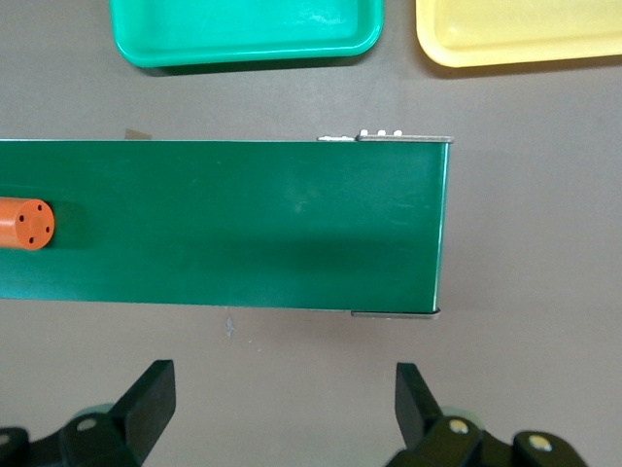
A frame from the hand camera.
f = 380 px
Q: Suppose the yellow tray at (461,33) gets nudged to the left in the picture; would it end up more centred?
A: yes
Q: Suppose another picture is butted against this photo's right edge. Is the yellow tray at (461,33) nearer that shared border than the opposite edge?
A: yes
